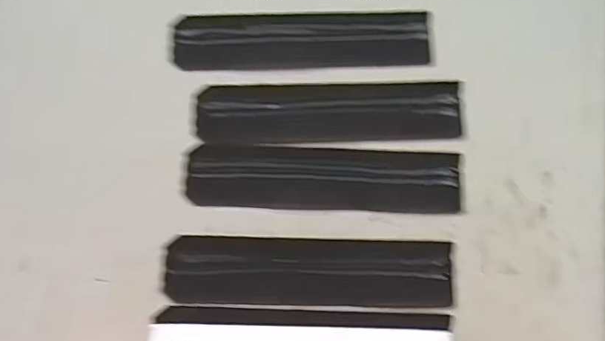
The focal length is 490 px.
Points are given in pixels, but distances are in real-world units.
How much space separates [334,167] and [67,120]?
0.470ft

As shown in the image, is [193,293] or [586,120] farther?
[586,120]

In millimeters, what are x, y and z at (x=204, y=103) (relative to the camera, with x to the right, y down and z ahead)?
(-52, -35, 261)

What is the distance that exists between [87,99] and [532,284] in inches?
9.74

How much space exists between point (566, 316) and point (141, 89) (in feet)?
0.794

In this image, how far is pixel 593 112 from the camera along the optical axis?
266 mm

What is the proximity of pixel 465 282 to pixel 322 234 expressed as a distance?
7.3 cm

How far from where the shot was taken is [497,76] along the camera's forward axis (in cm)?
26.8

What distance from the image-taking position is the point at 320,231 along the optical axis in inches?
9.56

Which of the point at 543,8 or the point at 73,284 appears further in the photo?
the point at 543,8

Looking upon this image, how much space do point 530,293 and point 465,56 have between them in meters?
0.126

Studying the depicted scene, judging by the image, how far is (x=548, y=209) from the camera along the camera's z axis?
25.3 centimetres

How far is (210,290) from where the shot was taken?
238 mm

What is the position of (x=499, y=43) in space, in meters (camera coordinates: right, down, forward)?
(0.107, -0.069, 0.272)

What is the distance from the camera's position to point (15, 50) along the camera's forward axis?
0.879ft

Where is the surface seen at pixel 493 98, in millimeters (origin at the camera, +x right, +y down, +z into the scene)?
(101, -38, 265)

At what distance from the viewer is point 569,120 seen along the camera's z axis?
10.42 inches

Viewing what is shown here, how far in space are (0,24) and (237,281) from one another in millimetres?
193

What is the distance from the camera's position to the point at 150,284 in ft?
0.775

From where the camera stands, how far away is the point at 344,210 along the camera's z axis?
0.248m

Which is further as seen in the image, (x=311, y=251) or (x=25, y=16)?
(x=25, y=16)
